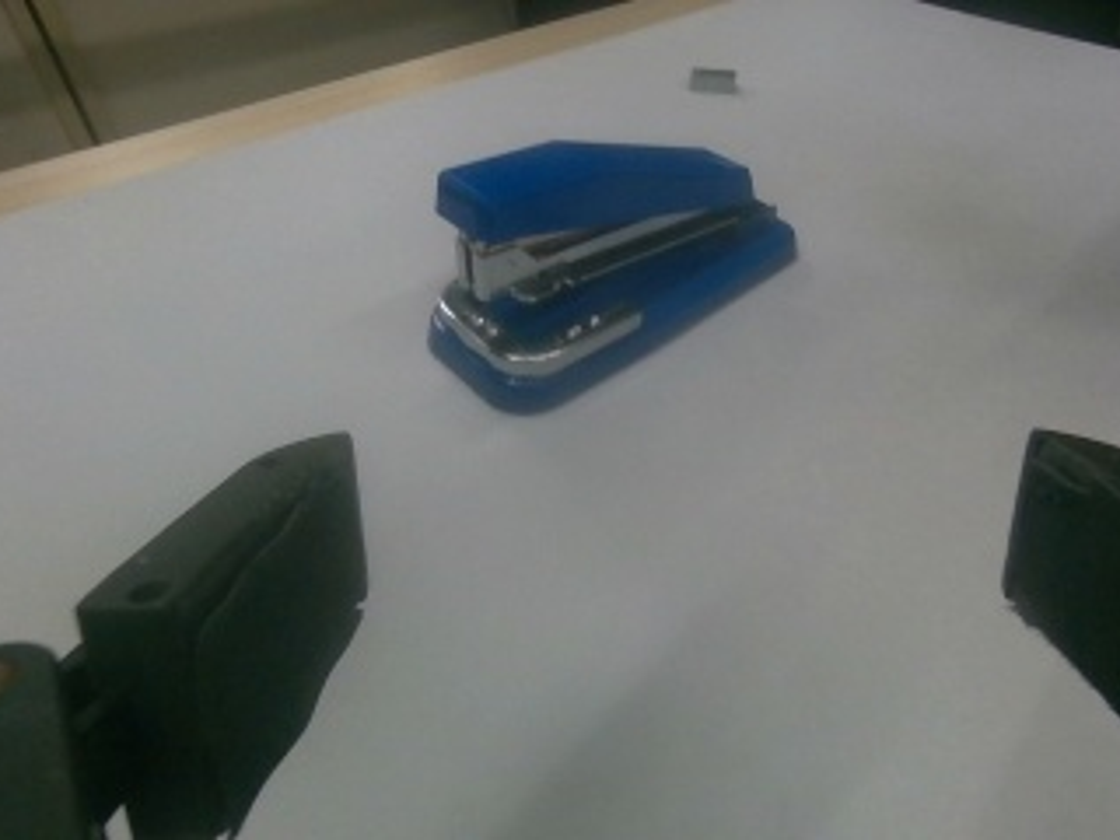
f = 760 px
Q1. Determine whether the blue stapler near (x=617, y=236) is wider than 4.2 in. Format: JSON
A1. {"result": false}

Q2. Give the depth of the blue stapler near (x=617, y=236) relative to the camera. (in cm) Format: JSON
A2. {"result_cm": 23.6}

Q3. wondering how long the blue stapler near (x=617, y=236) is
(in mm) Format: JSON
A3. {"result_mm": 112}

